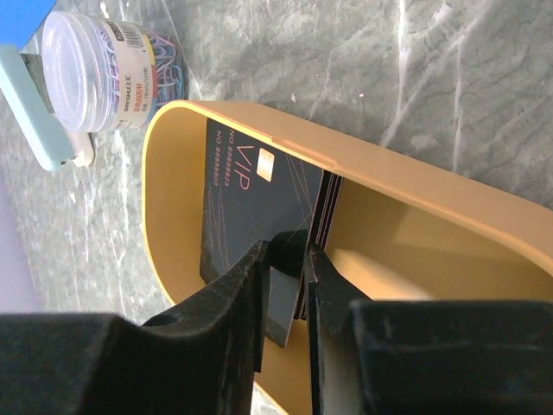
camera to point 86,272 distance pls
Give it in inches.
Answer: I'd estimate 17in.
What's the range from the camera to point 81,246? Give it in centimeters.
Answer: Somewhere near 42cm.
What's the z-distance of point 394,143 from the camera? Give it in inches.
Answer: Approximately 5in.
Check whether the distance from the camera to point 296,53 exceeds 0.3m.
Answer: No
